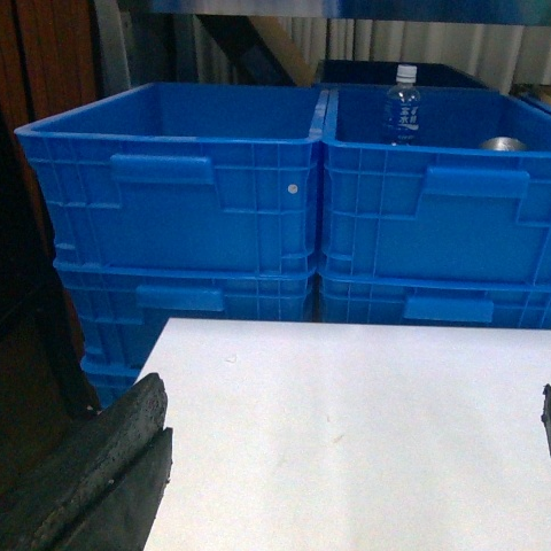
Along the direction of approach, how far does the crate at column 176, row 177 lie ahead of the tips? Reply in plain English.

Counting only the direction the gripper points, the crate at column 176, row 177 is ahead of the jaw tips by 388 millimetres.

How far do I shift left or right to line up with the crate at column 176, row 177? Reply in plain English.

The horizontal offset in the image from the tool tip to the crate at column 176, row 177 is 152 millimetres left.

